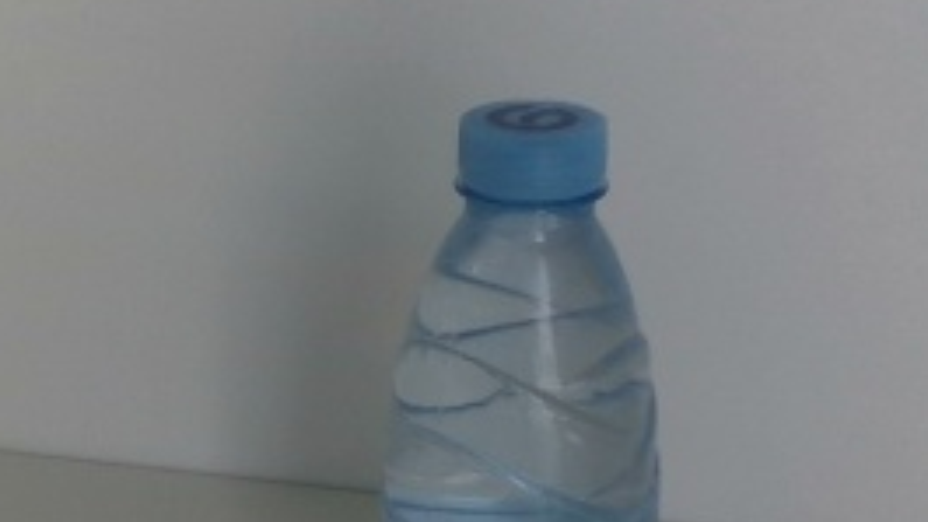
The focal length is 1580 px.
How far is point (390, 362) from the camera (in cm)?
51.2
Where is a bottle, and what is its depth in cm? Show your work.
Position in the image: (523, 464)
Endpoints: (389, 442), (658, 462)
Span in pixels = sqrt((658 - 389)^2 + (462 - 442)^2) = 270 px
Actual span: about 6.2 cm
Distance from the camera = focal length * actual span / span in pixels = 1580 * 6.2 / 270 = 36.3 cm
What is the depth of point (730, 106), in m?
0.446
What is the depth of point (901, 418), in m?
0.477
